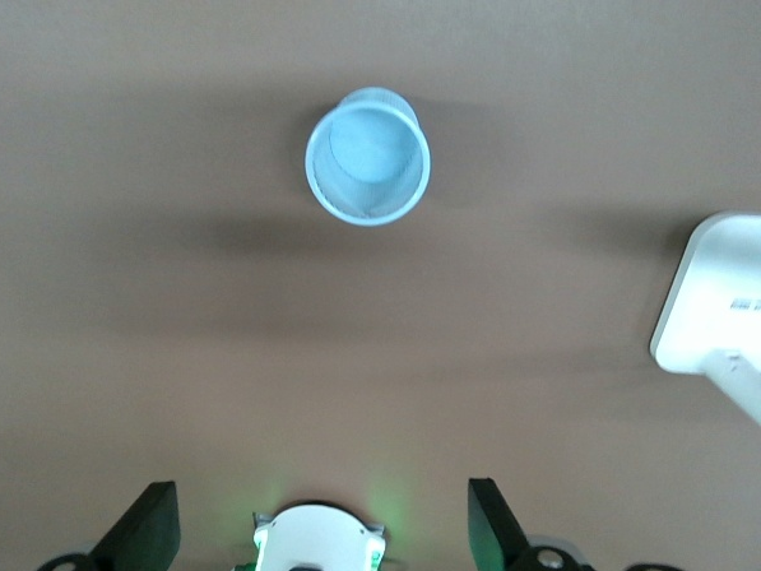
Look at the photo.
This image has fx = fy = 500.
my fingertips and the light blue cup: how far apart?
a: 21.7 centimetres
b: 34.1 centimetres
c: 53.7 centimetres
b
